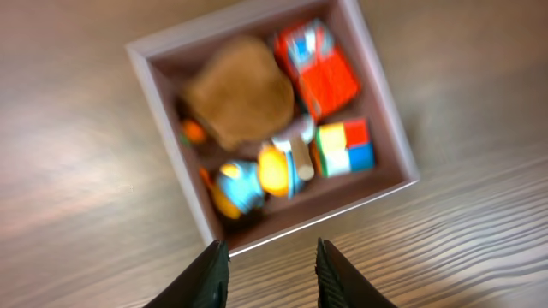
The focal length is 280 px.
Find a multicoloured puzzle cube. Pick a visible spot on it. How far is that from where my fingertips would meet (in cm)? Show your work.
Where the fingertips would meet: at (272, 253), depth: about 9.5 cm
Multicoloured puzzle cube: at (343, 149), depth: about 25.4 cm
Forward = object depth - fingertip depth = 25.4 - 9.5 = 15.9 cm
Right of the fingertips: about 6.4 cm
Down from the fingertips: about -3.9 cm
Distance = sqrt(forward^2 + right^2 + down^2) = sqrt(15.9^2 + 6.4^2 + (-3.9)^2) = 17.6 cm
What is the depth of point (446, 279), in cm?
32.0
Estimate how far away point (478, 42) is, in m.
0.306
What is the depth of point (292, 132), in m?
0.270
